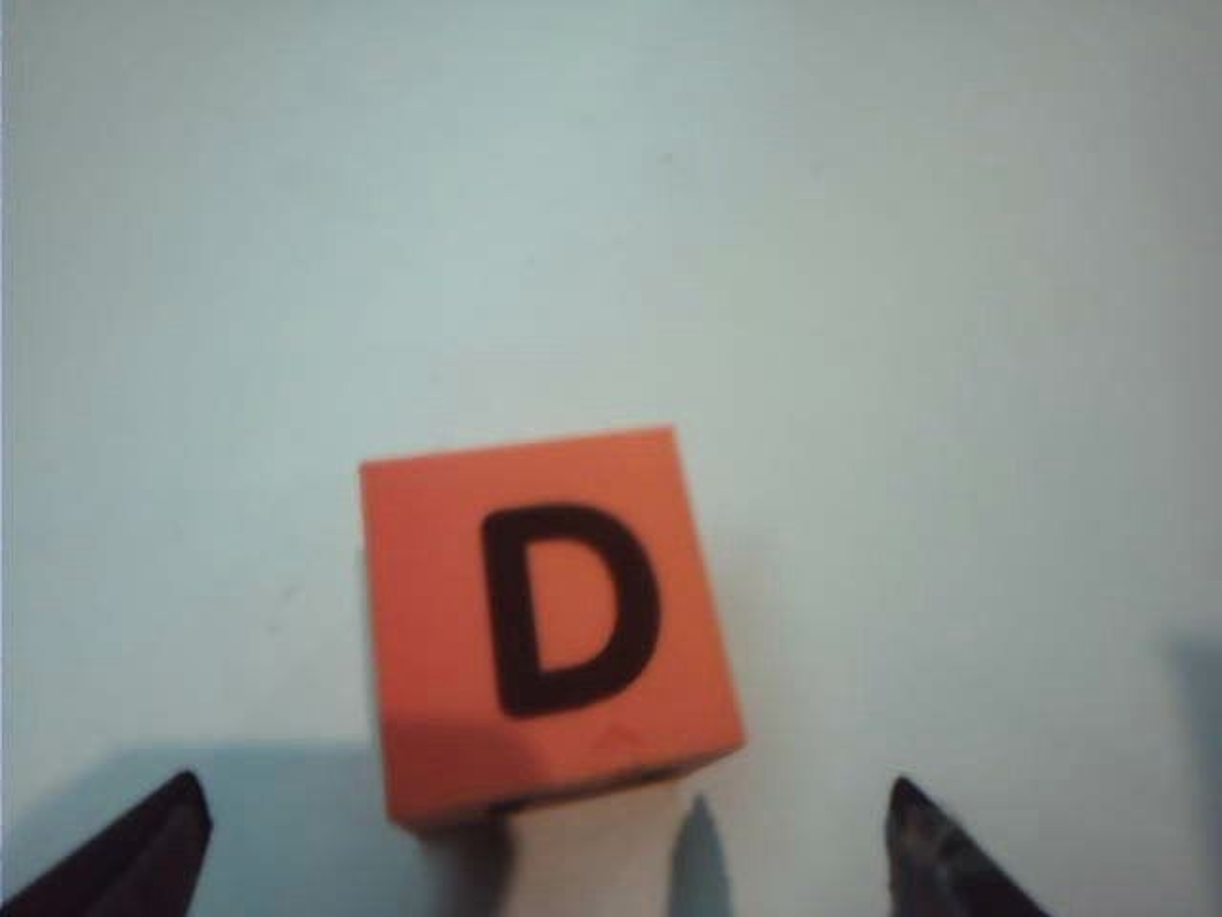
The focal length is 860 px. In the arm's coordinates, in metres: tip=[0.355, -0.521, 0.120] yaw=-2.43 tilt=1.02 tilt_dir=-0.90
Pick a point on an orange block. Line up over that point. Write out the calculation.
Orange block: at (548, 650)
Spot straight below the gripper: (543, 866)
Gap right in the image ≈ -0.001 m
Gap up in the image ≈ 0.023 m
Image right, in the arm's axes = (cos(yaw), sin(yaw)) = (cos(-2.43), sin(-2.43)) = (-0.757, -0.653)
Image up, in the arm's axes = (-sin(yaw), cos(yaw)) = (0.653, -0.757)
Move = gap right * image right + gap up * image up = -0.001 * (-0.757, -0.653) + 0.023 * (0.653, -0.757) = (0.016, -0.017) m
New position = tip + move = (0.355, -0.521) + (0.016, -0.017) = (0.371, -0.538) m
Distance to move = sqrt(0.016^2 + (-0.017)^2) = 0.023 m
Already lined up (within 0.02 m)? 0.023 >= 0.02, so no
